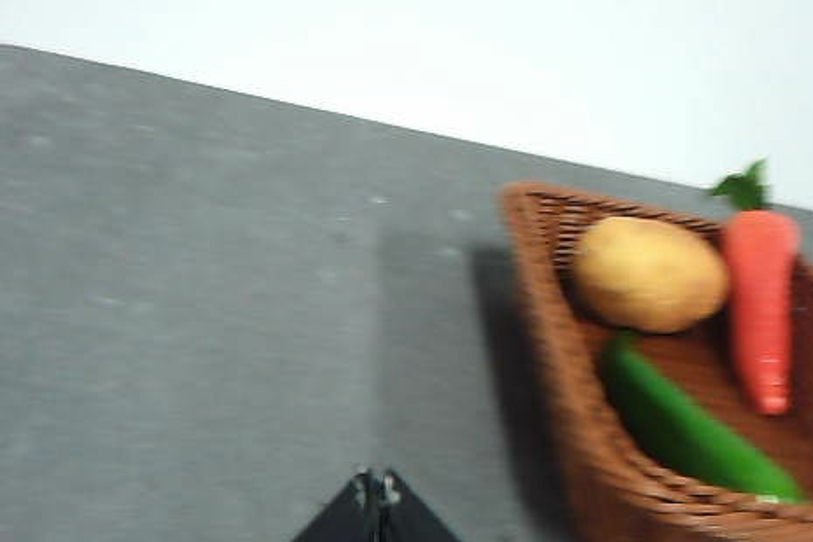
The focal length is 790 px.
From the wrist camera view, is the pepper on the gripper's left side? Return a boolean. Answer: false
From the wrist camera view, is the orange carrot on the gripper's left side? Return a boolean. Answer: false
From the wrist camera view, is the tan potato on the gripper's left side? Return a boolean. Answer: false
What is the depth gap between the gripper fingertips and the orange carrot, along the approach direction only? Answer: 11.8 in
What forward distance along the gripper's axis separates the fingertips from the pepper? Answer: 7.1 in
